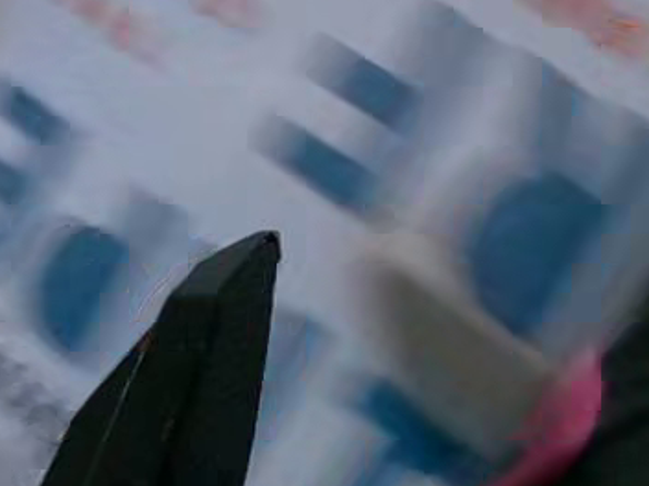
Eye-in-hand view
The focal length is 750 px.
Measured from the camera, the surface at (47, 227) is 15.5 cm away.
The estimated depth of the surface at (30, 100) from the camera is 15.7 cm.
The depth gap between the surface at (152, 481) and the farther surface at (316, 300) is 6.1 cm.
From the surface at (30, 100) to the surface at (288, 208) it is 6.2 cm.
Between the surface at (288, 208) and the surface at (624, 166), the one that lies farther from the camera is the surface at (288, 208).
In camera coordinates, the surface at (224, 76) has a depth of 13.7 cm.
